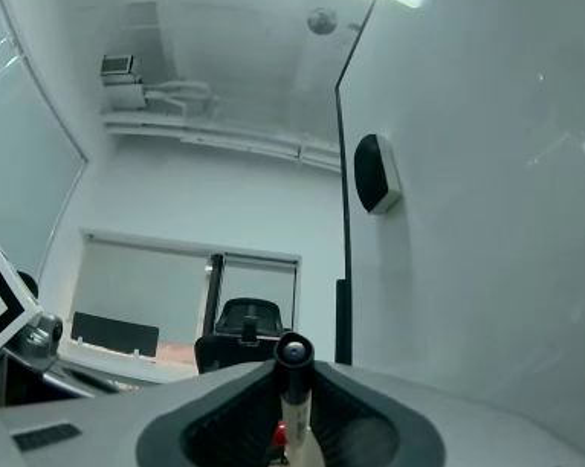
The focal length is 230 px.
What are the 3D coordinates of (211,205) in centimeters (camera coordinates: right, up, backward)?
(-78.8, 28.1, -218.3)

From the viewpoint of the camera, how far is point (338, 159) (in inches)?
94.36

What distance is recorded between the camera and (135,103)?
1982mm

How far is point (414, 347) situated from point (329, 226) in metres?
2.19

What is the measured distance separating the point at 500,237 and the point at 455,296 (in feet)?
0.20

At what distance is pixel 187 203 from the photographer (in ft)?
7.01

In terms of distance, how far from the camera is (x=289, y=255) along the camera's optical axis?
217.9cm

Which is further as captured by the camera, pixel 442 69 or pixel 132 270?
pixel 132 270

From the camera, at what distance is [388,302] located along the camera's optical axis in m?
0.26

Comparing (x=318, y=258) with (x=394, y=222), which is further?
(x=318, y=258)

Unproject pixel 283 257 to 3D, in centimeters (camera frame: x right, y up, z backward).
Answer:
(-8.8, -22.6, -219.2)

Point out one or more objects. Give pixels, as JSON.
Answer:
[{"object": "marker", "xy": [294, 426]}]

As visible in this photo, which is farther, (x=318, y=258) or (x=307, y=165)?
(x=307, y=165)

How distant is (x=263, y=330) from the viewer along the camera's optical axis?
1.05 meters

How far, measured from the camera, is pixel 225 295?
204.5 centimetres

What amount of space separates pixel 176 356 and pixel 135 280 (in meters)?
0.79

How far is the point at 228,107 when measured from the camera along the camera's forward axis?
2.37 metres

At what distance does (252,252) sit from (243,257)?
120 mm
